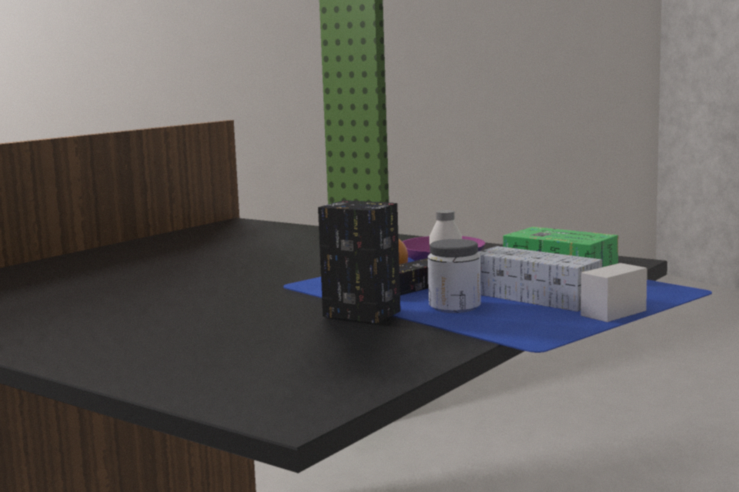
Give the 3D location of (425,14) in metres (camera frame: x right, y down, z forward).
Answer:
(0.239, -0.992, 4.195)

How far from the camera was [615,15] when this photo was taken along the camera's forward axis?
4736 mm

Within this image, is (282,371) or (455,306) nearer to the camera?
(282,371)

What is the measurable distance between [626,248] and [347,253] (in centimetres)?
383.4

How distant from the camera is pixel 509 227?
4.600 metres

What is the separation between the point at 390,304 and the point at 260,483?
1.460 metres

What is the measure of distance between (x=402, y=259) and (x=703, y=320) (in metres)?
2.903

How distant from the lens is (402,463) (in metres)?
2.848

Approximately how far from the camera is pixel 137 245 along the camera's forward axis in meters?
2.099

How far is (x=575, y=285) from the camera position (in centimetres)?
143.9

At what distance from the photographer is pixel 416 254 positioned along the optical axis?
5.757ft

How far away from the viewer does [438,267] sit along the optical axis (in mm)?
1452

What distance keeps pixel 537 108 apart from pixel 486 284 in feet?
10.400

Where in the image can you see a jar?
(454, 275)

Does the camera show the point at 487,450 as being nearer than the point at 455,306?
No

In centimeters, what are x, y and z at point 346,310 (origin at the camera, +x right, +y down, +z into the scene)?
(-3.3, 9.5, 144.0)

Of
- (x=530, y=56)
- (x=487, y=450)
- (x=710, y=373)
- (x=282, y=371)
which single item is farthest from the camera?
(x=530, y=56)

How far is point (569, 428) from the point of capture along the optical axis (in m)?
3.063
